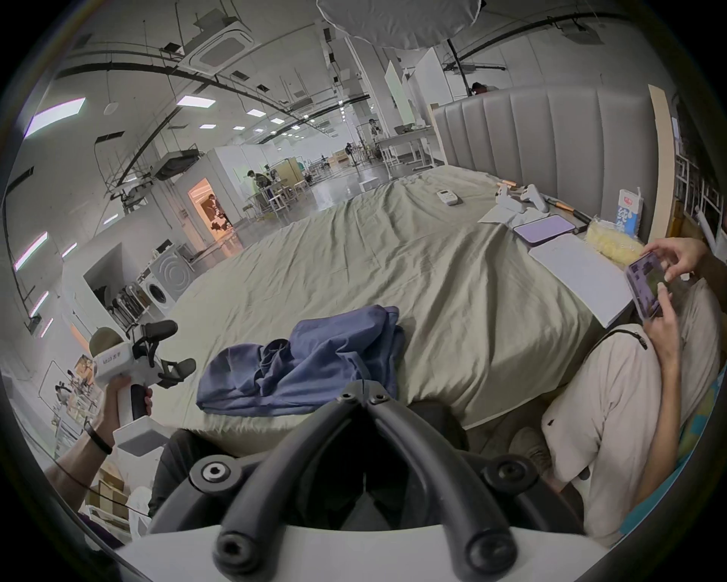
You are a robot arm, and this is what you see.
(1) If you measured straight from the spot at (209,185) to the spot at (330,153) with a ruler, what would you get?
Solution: 445.9 centimeters.
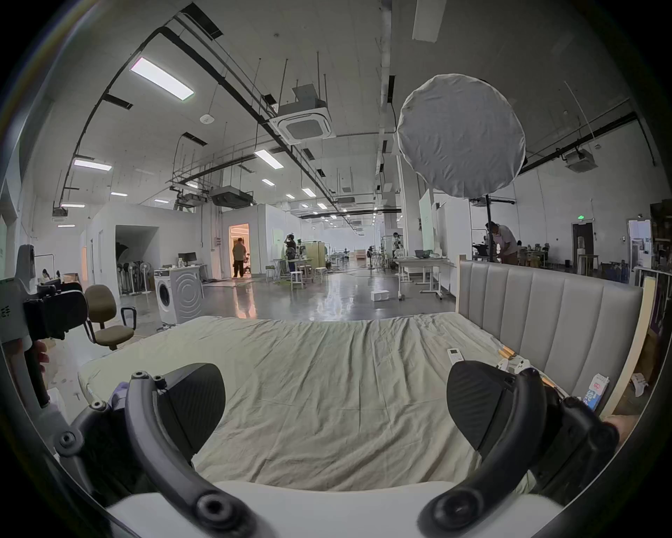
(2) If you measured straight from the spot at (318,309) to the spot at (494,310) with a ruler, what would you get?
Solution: 285.5 centimeters.
